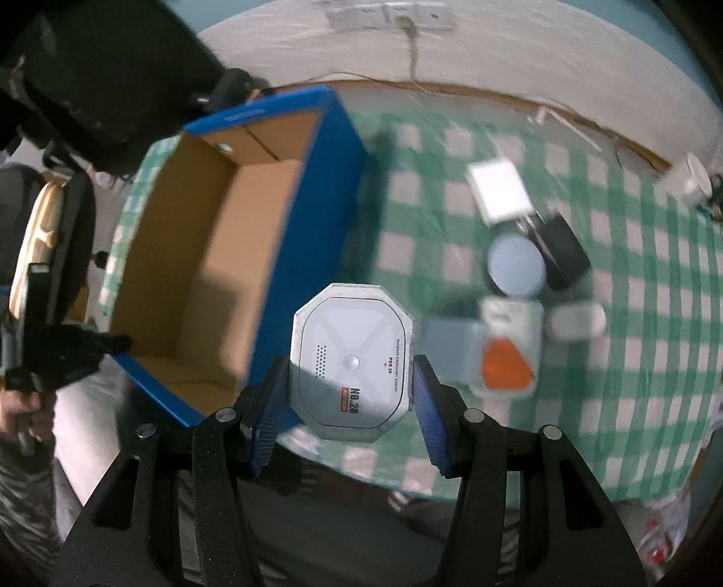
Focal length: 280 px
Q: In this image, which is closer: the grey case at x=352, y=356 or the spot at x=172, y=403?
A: The grey case at x=352, y=356.
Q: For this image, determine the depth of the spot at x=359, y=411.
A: 4.1 inches.
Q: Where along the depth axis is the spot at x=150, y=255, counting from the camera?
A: 11.4 inches.
